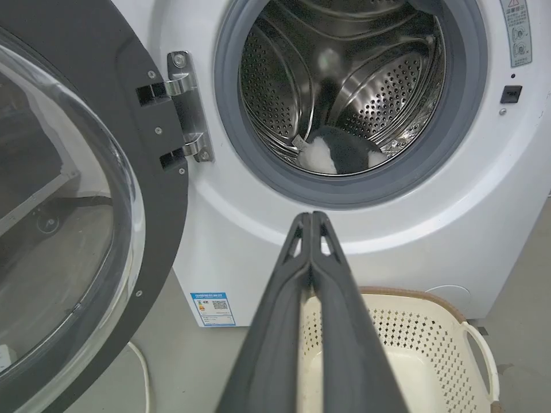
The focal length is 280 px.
Query: Depth to the basket at (433, 338), please. (in millimetres)
Result: 481 mm
Query: Tell me how far into the scene the spot at (412, 368) sits, measured from the camera. (in millimetres)
Result: 506 mm
Query: what depth is the spot at (176, 180) at
(in millimetres)
Result: 355 mm
Query: Tell me how much more distant the spot at (461, 273) is than the spot at (232, 123). (in millimetres)
Result: 86 mm
Query: From where this photo was taken, how far away is the spot at (225, 334) (millimetres)?
Result: 630 mm
